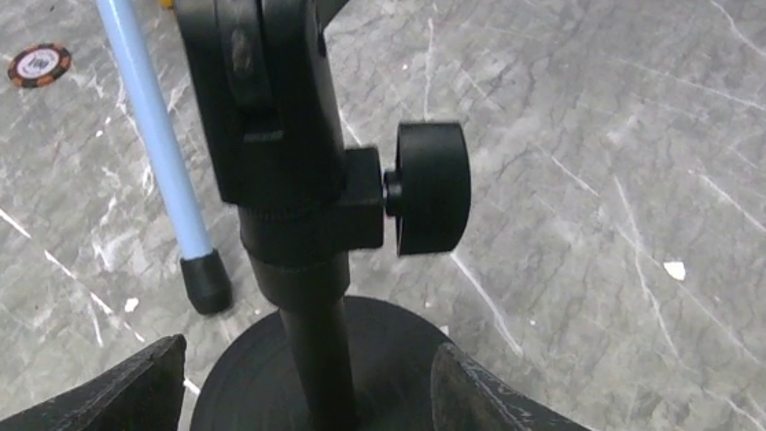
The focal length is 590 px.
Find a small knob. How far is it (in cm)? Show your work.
Pixel: (427, 183)
Opposite edges: (426, 124), (426, 253)
Size in the image = 253 - 124 = 129 px
Actual size ~ 2.5 cm
Distance = focal length * actual size / size in the image = 590 * 2.5 / 129 = 11.4 cm
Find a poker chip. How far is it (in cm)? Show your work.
Pixel: (39, 66)
Opposite edges: (11, 79), (68, 51)
Size in the image = sqrt((68 - 11)**2 + (79 - 51)**2) = 64 px
Actual size ~ 3.9 cm
Distance = focal length * actual size / size in the image = 590 * 3.9 / 64 = 36.0 cm
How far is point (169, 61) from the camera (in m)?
0.367
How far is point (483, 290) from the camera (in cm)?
26.1
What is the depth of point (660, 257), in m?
0.261
